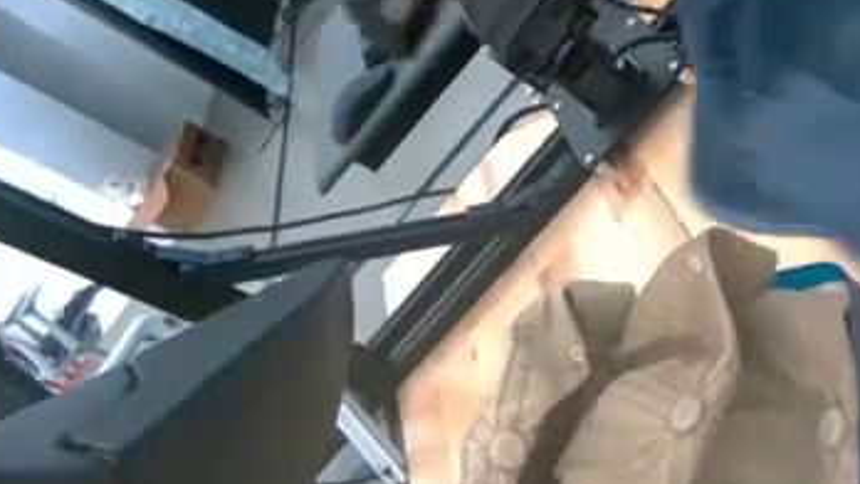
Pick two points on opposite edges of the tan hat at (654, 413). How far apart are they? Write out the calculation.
True span ~ 16.3 cm
Edge pixels: (480, 413), (856, 413)
Span in pixels = 856 - 480 = 376 px
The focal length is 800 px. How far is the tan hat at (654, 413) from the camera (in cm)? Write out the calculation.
Depth = focal length * true span / span in pixels = 800 * 16.3 / 376 = 34.7 cm
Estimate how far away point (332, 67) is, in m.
1.31
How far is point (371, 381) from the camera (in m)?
0.79
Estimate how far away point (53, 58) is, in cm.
547.4
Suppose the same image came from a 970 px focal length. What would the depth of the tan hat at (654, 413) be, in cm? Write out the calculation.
Depth = focal length * true span / span in pixels = 970 * 16.3 / 376 = 42.1 cm
